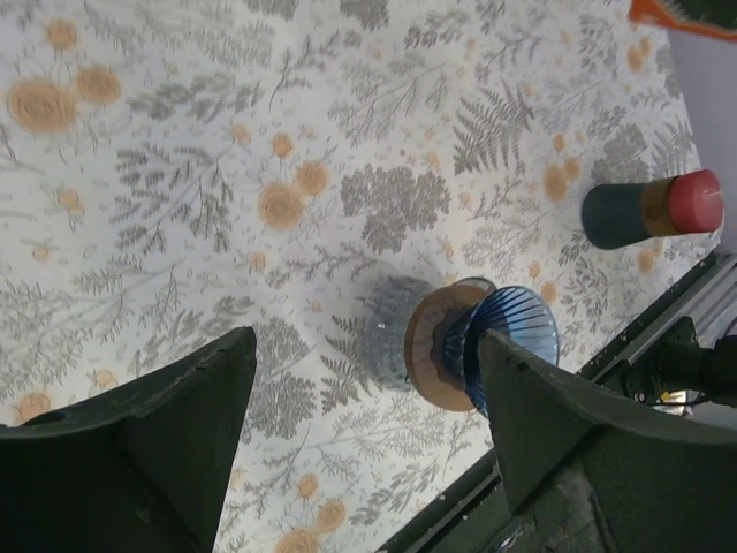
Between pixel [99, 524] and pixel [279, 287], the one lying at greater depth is pixel [279, 287].
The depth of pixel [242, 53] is 38.2 cm.
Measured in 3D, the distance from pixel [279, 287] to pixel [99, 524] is 32.9 cm.
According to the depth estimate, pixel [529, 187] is 55.0 cm from the camera.
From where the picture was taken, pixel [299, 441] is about 39.7 cm away.
